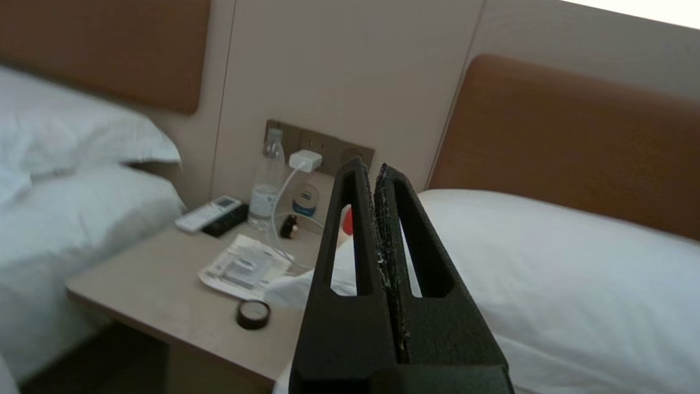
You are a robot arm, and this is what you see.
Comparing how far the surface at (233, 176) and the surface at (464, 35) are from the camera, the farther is the surface at (233, 176).
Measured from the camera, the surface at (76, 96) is 102.4 cm away.
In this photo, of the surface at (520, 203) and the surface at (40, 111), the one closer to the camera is the surface at (520, 203).
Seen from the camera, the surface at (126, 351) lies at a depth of 118.8 cm.
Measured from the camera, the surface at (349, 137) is 95.1 cm away.
